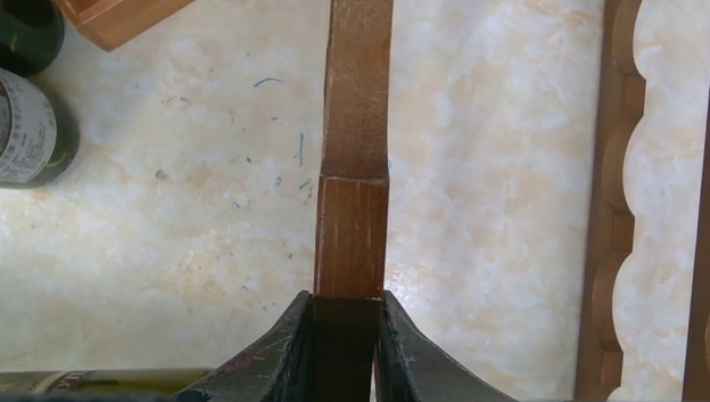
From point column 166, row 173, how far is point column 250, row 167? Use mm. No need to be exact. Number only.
60
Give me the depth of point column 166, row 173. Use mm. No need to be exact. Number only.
359
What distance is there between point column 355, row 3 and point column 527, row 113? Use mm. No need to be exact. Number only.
288
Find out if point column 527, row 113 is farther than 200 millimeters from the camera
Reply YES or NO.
YES
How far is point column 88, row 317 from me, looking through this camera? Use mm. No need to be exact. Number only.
353
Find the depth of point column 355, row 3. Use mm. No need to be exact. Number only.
125
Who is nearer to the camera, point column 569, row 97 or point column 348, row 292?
point column 348, row 292
